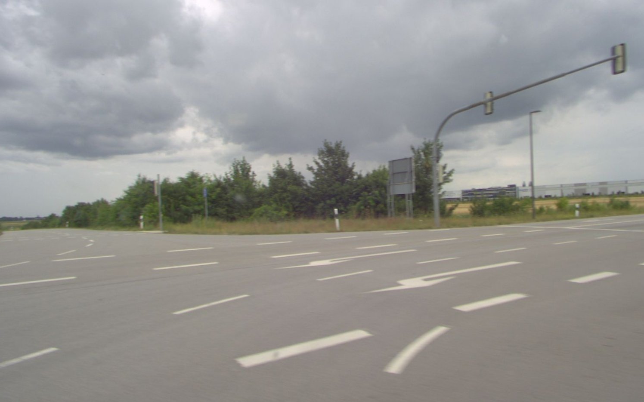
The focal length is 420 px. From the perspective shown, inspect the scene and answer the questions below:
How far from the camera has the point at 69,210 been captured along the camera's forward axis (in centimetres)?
7732

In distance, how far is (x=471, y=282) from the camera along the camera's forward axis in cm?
730

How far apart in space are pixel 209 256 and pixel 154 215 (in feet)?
77.9

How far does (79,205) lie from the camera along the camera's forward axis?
7058 centimetres

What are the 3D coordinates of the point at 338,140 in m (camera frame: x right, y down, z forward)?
(1.39, -5.00, 36.26)

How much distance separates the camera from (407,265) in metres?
9.38

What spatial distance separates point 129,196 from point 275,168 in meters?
14.7

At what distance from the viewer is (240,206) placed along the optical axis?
34046 millimetres

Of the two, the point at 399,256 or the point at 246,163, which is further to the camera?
the point at 246,163

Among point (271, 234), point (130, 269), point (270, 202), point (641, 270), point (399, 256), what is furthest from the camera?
point (270, 202)

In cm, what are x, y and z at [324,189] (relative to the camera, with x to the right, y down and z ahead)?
(26, -85, 3344)

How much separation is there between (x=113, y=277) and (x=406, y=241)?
9327 mm

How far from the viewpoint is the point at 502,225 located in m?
23.0

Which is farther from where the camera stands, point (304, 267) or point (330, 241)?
point (330, 241)

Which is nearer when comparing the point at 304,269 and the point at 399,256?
the point at 304,269

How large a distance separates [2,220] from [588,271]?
74566mm

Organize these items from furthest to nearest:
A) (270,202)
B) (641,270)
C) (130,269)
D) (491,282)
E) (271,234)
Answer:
(270,202) > (271,234) > (130,269) > (641,270) > (491,282)

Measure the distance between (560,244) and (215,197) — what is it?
87.9 ft

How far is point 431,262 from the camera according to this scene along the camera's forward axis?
975 centimetres

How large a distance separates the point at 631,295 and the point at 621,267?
3.00 metres

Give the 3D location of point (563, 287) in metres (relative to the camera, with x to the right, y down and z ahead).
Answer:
(3.94, 1.35, 6.73)

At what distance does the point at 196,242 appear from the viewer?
16.3m

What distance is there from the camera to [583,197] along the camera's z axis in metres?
42.1
